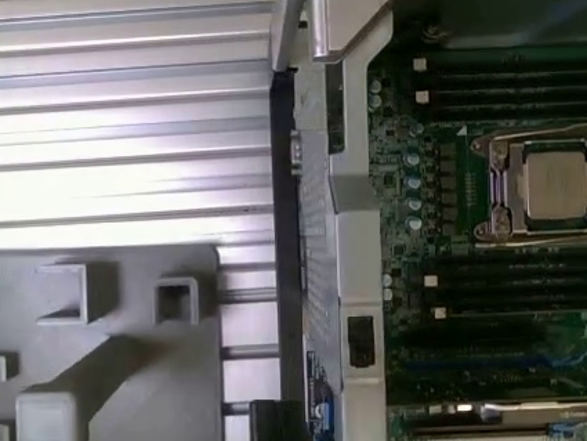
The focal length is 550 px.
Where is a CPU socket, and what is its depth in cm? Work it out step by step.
Location: (554, 176)
Endpoints: (548, 130), (552, 243)
Apparent size = √((552 - 548)² + (243 - 130)²) = 113 px
True size ≈ 7.3 cm
Depth = focal length · true size / apparent size = 550 · 7.3 / 113 = 35.5 cm
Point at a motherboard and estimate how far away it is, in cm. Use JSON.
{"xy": [526, 165], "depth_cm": 34.6}
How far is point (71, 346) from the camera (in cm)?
37.5
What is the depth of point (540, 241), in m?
0.350
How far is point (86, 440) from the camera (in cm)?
24.7
